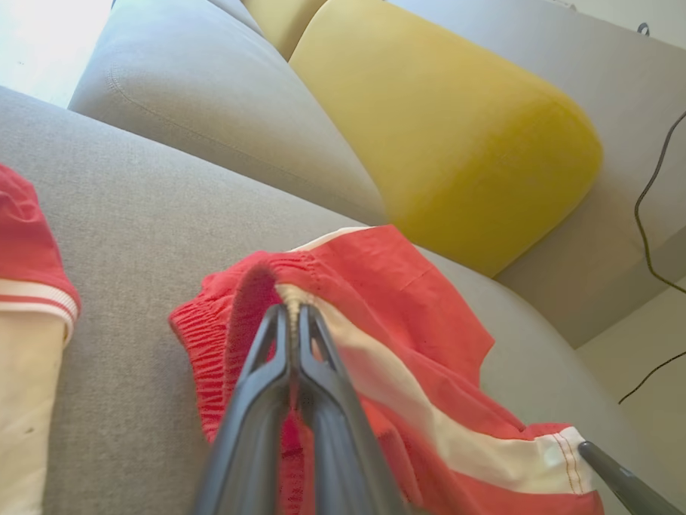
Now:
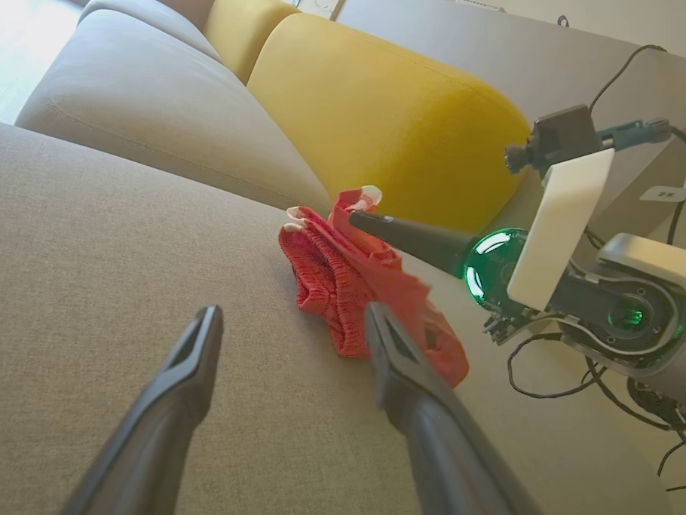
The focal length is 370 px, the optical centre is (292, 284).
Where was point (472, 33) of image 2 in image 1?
[540, 30]
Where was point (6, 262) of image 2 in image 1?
[131, 307]
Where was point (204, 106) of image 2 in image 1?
[261, 93]
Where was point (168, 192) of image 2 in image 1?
[256, 206]
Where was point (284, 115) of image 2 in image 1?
[331, 102]
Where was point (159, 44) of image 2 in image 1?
[208, 16]
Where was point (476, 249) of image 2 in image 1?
moved
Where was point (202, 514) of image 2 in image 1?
out of view
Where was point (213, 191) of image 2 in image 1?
[293, 202]
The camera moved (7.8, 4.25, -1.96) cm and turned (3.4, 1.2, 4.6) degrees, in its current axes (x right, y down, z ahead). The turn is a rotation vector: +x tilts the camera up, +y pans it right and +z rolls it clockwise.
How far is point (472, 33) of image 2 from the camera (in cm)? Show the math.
In image 1: (540, 30)
Lens distortion: too large to triangulate
Depth ~ 102.7 cm
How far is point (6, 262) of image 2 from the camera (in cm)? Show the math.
In image 1: (131, 307)
Lens distortion: too large to triangulate
Depth ~ 20.5 cm
